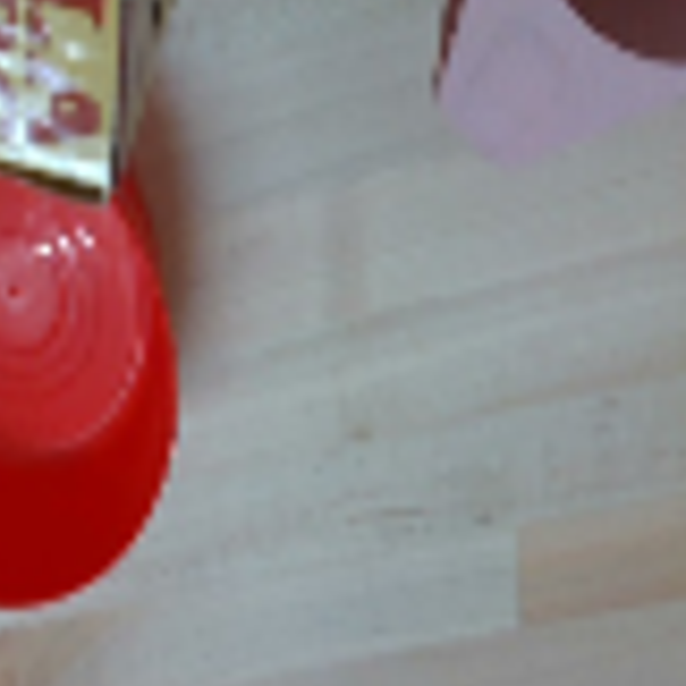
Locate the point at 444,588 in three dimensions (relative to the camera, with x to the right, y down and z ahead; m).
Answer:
(0.037, 0.067, 0.378)

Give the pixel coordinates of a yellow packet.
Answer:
(55, 12)

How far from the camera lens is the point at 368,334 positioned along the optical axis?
0.348 meters

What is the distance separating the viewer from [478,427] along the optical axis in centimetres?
35.9

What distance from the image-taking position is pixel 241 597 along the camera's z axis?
1.236ft

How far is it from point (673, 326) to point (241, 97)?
15.0 centimetres

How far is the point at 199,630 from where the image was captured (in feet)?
1.248

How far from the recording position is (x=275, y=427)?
35.7cm

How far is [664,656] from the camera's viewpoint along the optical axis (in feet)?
1.273

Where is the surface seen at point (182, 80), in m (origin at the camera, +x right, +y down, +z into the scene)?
(-0.049, -0.060, 0.321)

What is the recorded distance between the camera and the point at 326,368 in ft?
1.152

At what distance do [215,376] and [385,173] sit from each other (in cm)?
7.7

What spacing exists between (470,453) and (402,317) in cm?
4.5

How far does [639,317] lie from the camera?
34.7cm

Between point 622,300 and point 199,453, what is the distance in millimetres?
146
